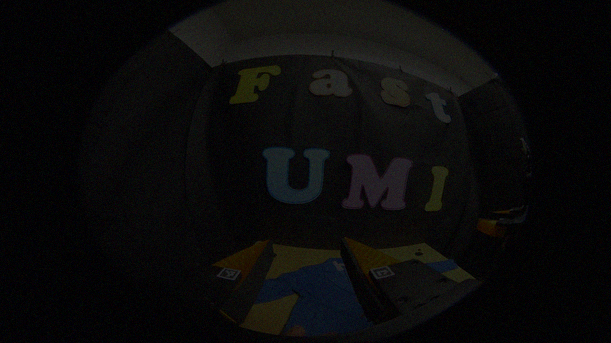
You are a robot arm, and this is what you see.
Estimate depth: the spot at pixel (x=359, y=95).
approx. 0.644 m

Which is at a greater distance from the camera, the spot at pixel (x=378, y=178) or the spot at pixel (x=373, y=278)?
the spot at pixel (x=378, y=178)

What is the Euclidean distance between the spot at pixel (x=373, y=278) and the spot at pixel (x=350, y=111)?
approx. 0.764 m

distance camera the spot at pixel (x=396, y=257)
approx. 0.606 m

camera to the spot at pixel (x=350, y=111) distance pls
approx. 0.666 m

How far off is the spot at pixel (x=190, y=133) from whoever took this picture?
approx. 0.650 m

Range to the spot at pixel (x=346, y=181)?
approx. 0.719 m

